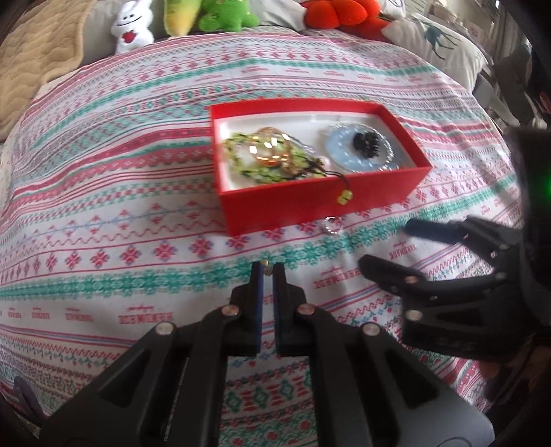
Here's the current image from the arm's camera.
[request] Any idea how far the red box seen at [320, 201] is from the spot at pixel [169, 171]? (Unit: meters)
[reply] Close to 0.137 m.
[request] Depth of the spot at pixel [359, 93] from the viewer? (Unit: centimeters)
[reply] That's 28.6 cm.
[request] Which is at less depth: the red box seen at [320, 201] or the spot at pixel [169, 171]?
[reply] the red box seen at [320, 201]
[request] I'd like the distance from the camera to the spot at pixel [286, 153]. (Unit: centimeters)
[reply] Close to 15.3 cm.
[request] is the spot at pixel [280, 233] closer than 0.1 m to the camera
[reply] no
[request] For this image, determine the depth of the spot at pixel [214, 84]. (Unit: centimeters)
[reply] Somewhere near 24.5 cm.
